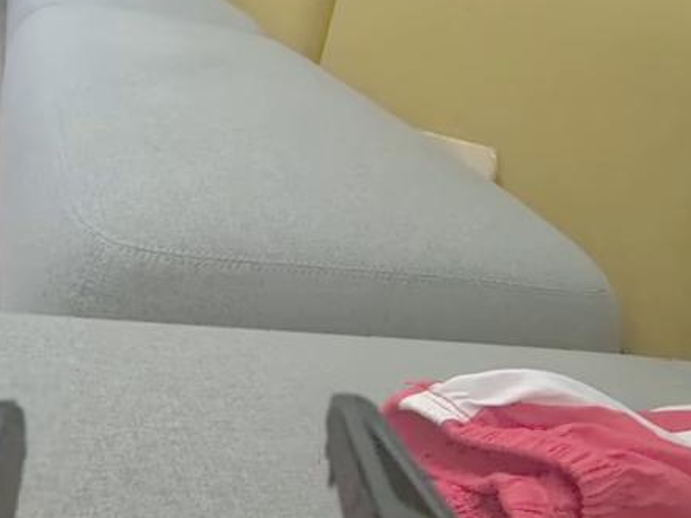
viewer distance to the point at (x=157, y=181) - 26.2 inches
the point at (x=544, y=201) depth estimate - 39.8 inches
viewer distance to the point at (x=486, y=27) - 46.6 inches
